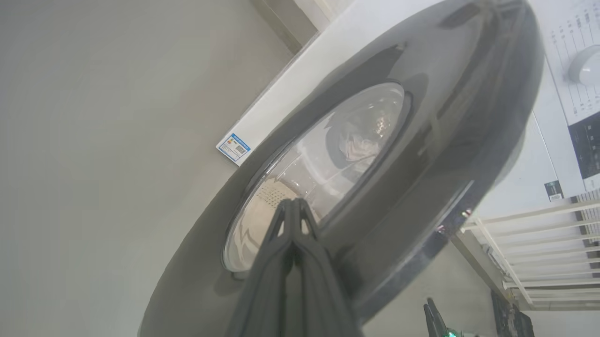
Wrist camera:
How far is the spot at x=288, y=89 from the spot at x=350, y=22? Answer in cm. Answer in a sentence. In the real scene, the spot at x=288, y=89 and the spot at x=350, y=22 are separated by 17.2 centimeters, point to point.
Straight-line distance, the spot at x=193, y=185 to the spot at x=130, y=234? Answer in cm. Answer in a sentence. From the spot at x=193, y=185 to the spot at x=130, y=234 it is 17.9 centimeters.
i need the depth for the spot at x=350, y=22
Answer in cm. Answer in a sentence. The estimated depth of the spot at x=350, y=22 from the camera is 36.9 centimeters.
